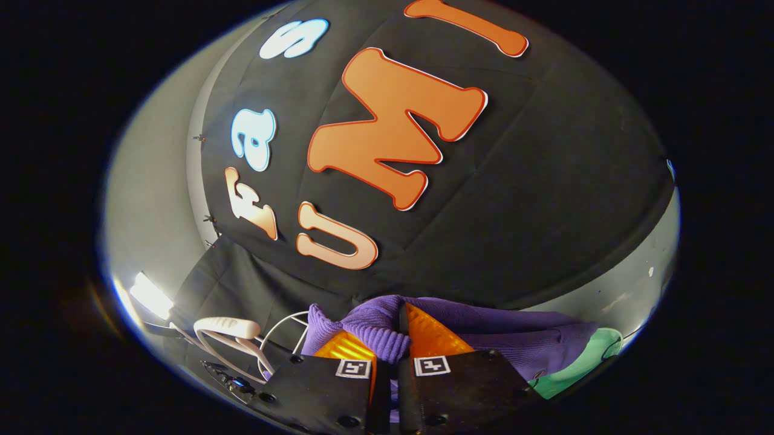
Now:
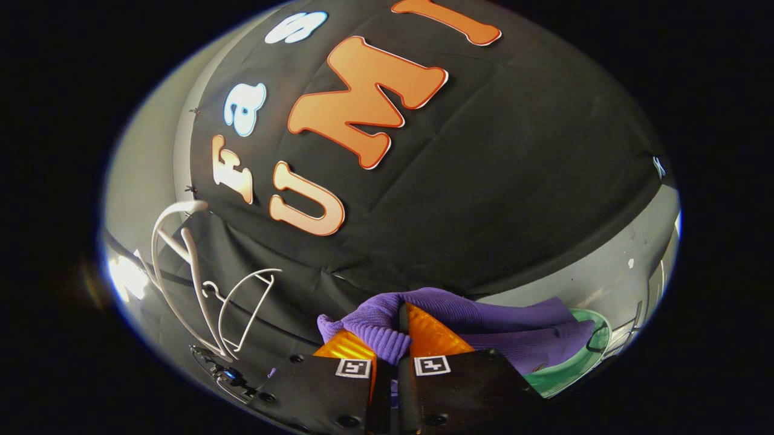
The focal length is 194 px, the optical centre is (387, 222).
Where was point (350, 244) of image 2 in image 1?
[382, 275]
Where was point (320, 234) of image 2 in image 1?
[352, 268]
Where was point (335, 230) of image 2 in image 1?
[367, 265]
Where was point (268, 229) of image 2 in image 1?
[296, 261]
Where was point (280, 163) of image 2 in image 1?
[305, 204]
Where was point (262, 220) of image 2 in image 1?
[289, 253]
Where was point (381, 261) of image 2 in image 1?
[415, 290]
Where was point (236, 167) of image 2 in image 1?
[255, 202]
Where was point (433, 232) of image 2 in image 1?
[469, 264]
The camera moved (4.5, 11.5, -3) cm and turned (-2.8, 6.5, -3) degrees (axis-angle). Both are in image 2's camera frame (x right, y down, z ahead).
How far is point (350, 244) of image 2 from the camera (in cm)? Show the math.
In image 1: (382, 275)
Lens distortion: too large to triangulate
Depth by eye ~ 84.7 cm
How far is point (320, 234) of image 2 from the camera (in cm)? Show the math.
In image 1: (352, 268)
Lens distortion: too large to triangulate
Depth by eye ~ 80.8 cm
